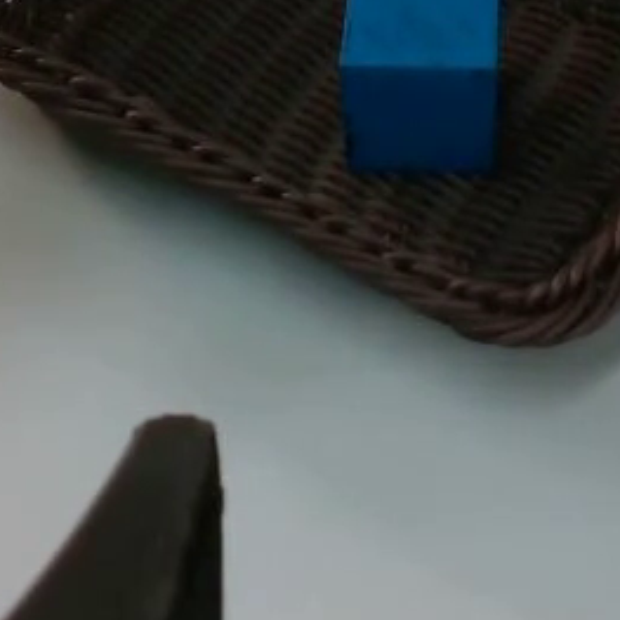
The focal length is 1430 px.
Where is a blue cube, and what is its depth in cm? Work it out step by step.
Pixel: (420, 64)
Opposite edges: (340, 68), (498, 68)
Size in pixels = 498 − 340 = 158 px
Physical size ≈ 4.8 cm
Depth = focal length × physical size ÷ size in pixels = 1430 × 4.8 ÷ 158 = 43.4 cm
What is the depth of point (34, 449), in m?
0.437
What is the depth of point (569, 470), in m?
0.418
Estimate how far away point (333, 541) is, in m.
0.410
